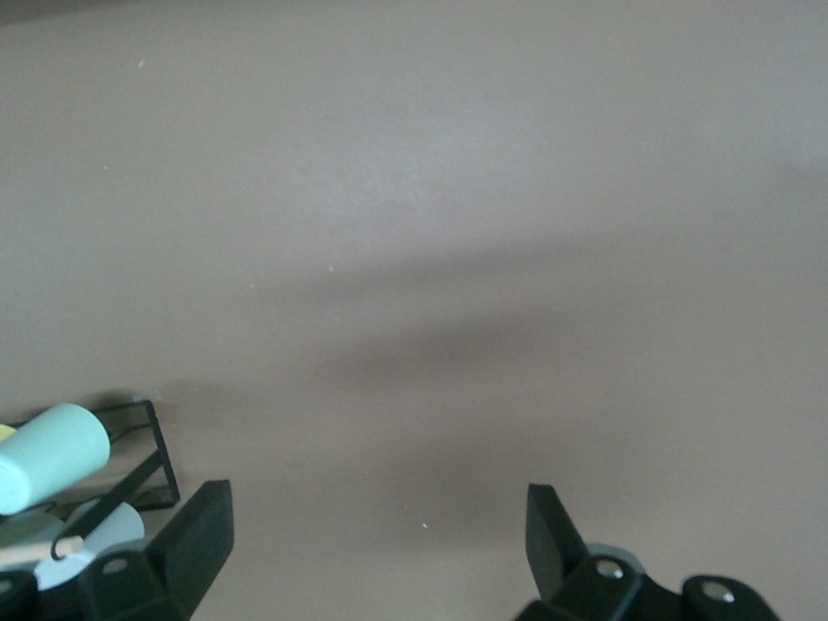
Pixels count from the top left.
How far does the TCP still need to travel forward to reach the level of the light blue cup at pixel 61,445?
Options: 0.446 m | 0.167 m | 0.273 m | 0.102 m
0.273 m
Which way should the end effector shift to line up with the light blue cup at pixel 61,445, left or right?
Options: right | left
left
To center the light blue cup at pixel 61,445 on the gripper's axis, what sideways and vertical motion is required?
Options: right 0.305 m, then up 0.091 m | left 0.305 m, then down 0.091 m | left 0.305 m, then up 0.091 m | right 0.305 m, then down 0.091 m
left 0.305 m, then down 0.091 m
